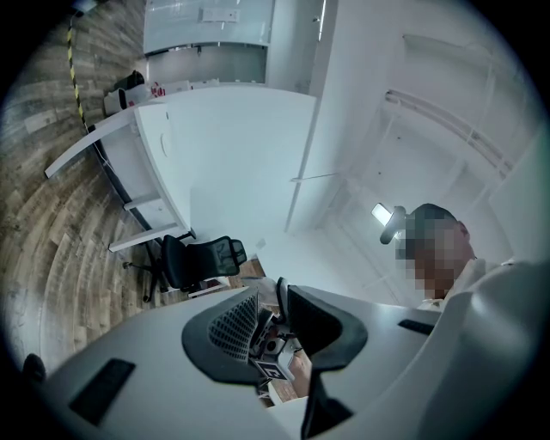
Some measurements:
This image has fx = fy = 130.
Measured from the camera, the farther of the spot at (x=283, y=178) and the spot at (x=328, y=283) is the spot at (x=328, y=283).
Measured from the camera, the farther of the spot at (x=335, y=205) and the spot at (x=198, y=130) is the spot at (x=335, y=205).
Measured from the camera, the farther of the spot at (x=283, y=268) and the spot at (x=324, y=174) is the spot at (x=283, y=268).
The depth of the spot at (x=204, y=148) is 1.07m.
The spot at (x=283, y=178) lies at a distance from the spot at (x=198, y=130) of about 1.19m.
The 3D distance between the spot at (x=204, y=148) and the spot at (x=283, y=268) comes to 2.38m.
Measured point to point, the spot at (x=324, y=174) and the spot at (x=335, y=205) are 0.99m apart.
